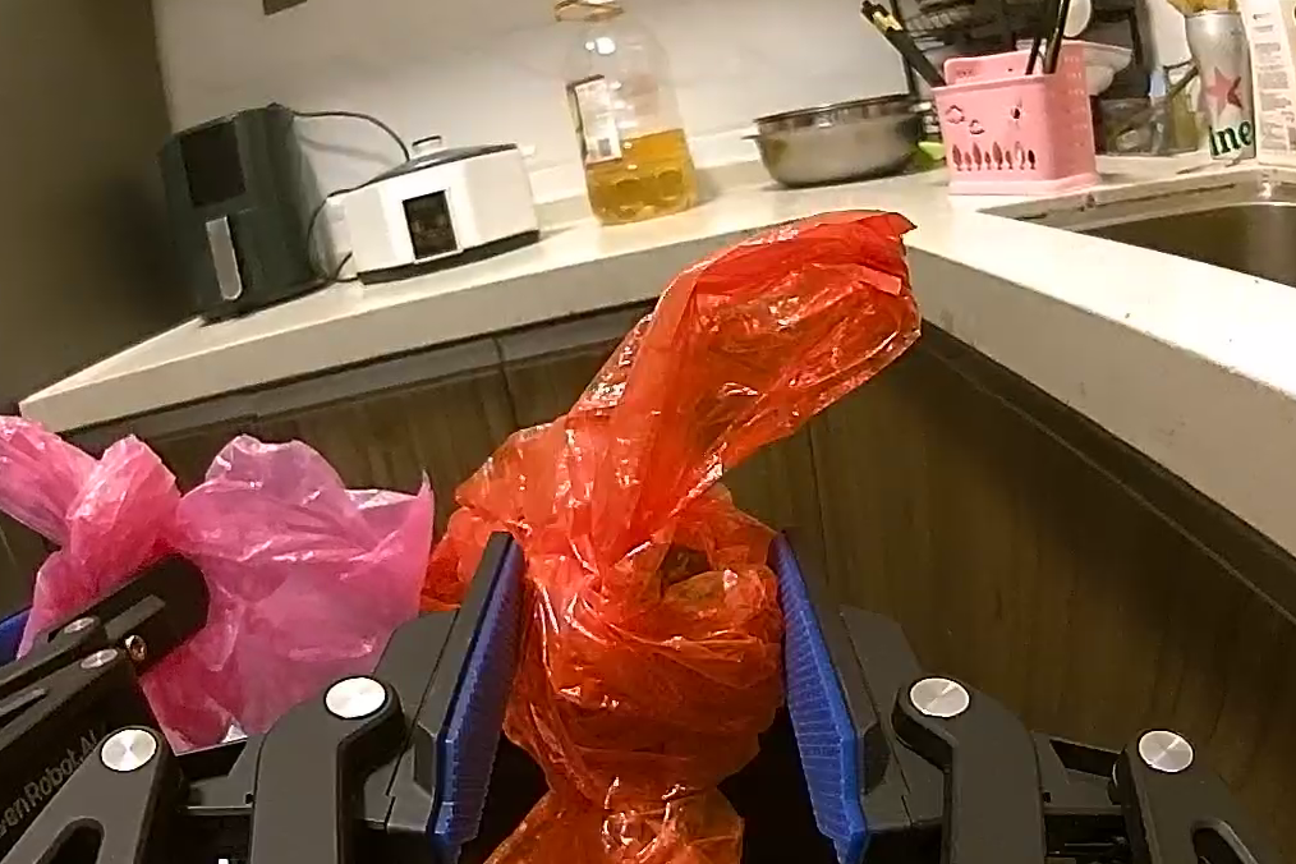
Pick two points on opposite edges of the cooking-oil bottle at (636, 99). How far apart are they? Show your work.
Real span ~ 14.7 cm
Opposite edges: (571, 113), (674, 92)
Span in the image = sqrt((674 - 571)**2 + (113 - 92)**2) = 105 px
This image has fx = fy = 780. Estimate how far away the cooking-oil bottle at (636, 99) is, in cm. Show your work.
Distance from the camera = focal length * real span / span in the image = 780 * 14.7 / 105 = 109.2 cm
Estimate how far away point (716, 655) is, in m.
0.104
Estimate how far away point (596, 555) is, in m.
0.108
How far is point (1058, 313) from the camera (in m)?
0.295
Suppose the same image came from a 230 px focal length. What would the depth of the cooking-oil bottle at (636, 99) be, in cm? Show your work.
Distance from the camera = focal length * real span / span in the image = 230 * 14.7 / 105 = 32.2 cm
